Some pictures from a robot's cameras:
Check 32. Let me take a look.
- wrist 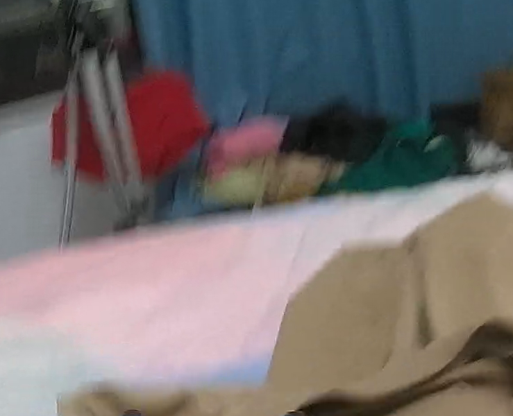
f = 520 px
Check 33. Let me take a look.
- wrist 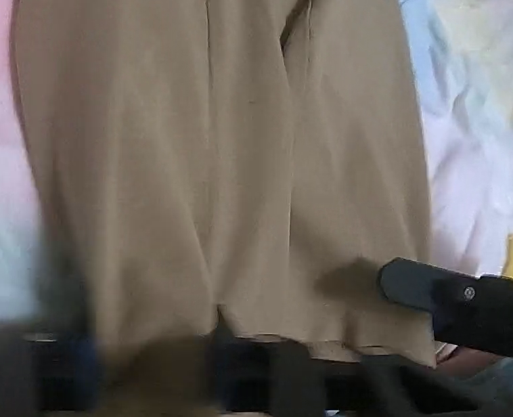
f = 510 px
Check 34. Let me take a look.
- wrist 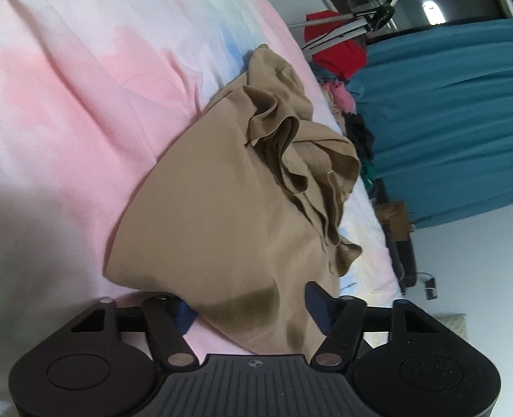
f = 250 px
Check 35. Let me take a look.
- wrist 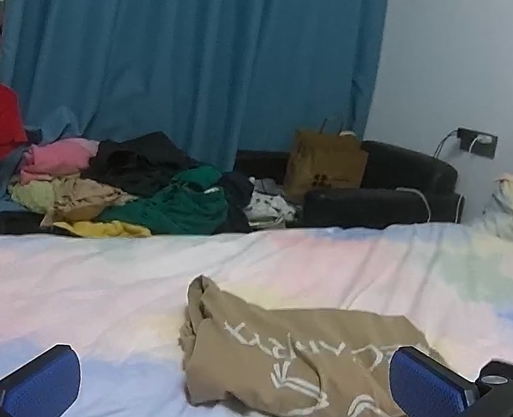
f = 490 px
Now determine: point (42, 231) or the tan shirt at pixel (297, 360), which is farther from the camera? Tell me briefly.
Looks like point (42, 231).

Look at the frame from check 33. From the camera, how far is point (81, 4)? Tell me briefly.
Estimated at 0.13 meters.

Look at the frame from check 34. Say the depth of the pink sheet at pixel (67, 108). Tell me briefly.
The pink sheet at pixel (67, 108) sits about 0.10 meters away.

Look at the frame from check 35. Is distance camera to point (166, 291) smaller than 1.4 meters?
yes

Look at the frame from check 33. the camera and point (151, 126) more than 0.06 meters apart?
yes

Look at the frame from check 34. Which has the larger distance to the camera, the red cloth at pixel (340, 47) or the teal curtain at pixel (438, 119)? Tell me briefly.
Probably the teal curtain.

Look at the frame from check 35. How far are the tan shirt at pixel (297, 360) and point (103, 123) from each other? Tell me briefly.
I get 1.43 meters.

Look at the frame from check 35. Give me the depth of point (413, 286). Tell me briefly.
Close to 0.80 meters.

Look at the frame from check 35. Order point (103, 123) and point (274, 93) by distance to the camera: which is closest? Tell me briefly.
Point (103, 123), I think.

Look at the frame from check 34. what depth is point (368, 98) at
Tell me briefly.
That's 1.43 meters.

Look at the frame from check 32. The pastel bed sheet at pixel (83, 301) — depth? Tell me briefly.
0.46 meters, roughly.

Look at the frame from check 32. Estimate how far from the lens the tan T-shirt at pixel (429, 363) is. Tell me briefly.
I'd estimate 0.21 meters.

